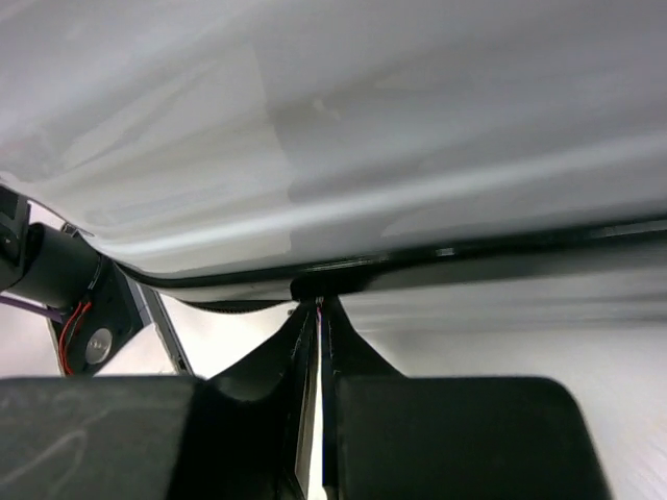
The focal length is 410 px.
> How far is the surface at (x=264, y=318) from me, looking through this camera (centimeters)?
27 centimeters
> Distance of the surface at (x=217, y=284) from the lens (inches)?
5 inches
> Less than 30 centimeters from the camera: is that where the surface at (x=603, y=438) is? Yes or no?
yes
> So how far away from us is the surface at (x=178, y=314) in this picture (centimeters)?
31 centimeters
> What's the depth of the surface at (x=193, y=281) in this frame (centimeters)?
13 centimeters
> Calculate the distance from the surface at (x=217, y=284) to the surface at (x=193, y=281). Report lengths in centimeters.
1 centimeter
